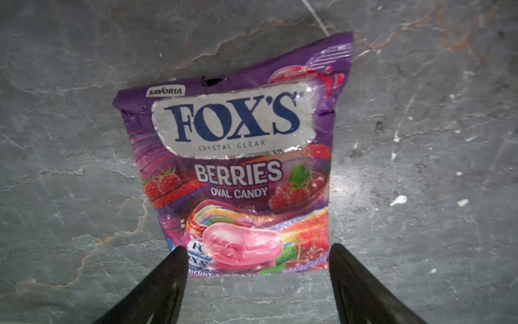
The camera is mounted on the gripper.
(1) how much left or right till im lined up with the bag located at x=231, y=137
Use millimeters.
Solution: Approximately 13 mm to the left.
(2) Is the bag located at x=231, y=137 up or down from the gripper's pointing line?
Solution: It's up in the gripper's frame.
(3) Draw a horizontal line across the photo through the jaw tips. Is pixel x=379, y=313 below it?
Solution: Yes.
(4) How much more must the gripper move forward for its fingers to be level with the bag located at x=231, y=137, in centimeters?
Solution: The bag located at x=231, y=137 is 2.7 cm ahead.
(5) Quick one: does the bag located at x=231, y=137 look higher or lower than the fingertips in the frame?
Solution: In the frame, the bag located at x=231, y=137 appears higher than the fingertips.
